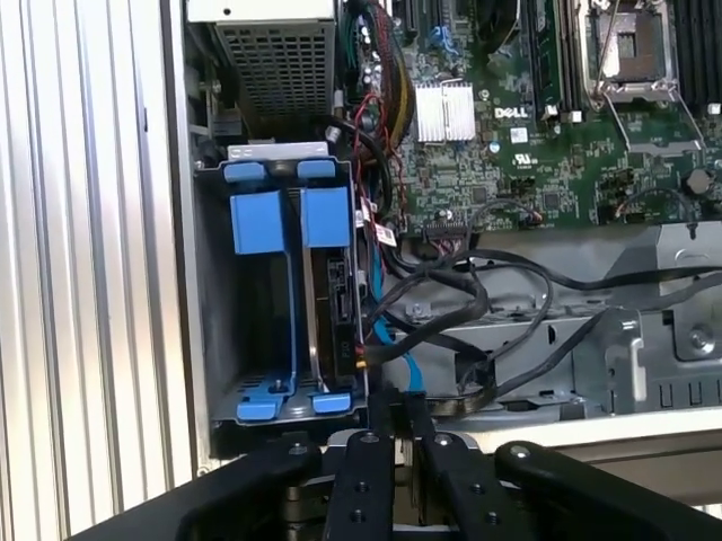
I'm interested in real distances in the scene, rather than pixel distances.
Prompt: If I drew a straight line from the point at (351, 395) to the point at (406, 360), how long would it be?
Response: 3.5 cm

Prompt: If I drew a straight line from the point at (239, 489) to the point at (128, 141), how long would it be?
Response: 32.7 cm

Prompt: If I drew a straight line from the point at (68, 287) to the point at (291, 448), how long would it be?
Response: 30.4 cm

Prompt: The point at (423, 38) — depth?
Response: 34.4 cm

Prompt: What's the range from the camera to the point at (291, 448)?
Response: 10.9 cm

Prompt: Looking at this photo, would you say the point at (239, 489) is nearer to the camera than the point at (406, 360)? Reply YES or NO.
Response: YES

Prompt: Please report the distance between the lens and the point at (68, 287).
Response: 33.2 cm

